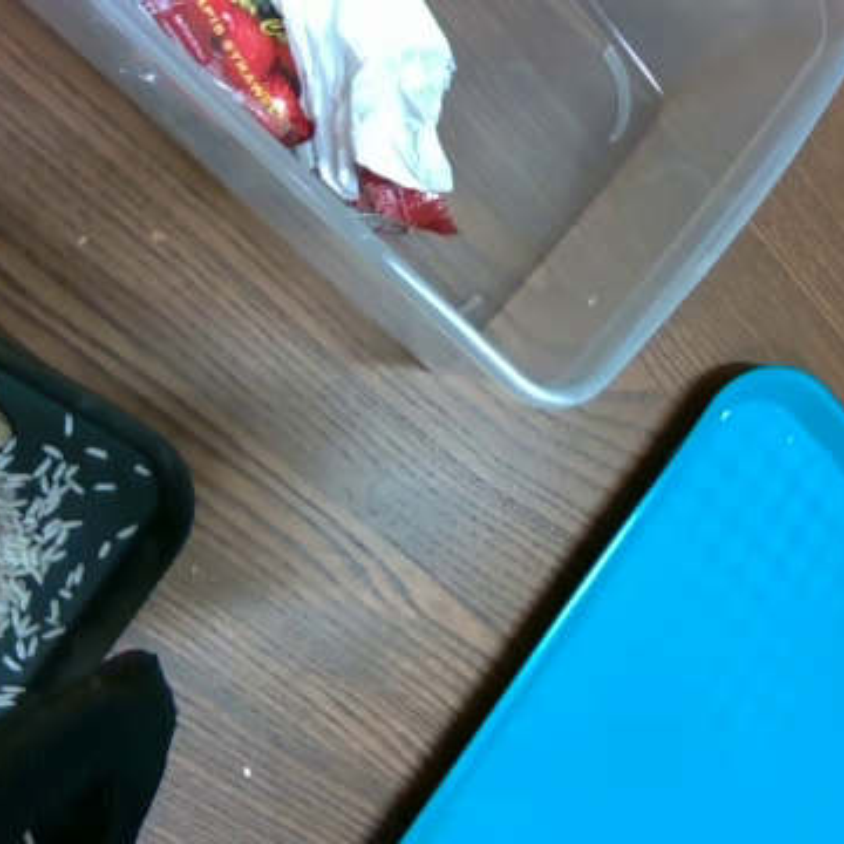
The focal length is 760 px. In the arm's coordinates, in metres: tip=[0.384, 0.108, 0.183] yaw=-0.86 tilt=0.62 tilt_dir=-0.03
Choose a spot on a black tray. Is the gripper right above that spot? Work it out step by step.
Black tray: pixel (41, 397)
Going straight down, the gripper lands at: (294, 513)
Error right in the picture ≈ -0.075 m
Error up in the picture ≈ 0.039 m
Picture right, in the arm's axes = (cos(yaw), sin(yaw)) = (cos(-0.86), sin(-0.86)) = (0.652, -0.758)
Picture up, in the arm's axes = (-sin(yaw), cos(yaw)) = (0.758, 0.652)
Move = error right × picture right + error up × picture up = -0.075 × (0.652, -0.758) + 0.039 × (0.758, 0.652) = (-0.019, 0.082) m
Target = tip + move = (0.384, 0.108) + (-0.019, 0.082) = (0.365, 0.190) m
Length of the move = √((-0.019)² + 0.082²) = 0.084 m
Lined up (within 0.02 m)? 0.084 ≥ 0.02, so no
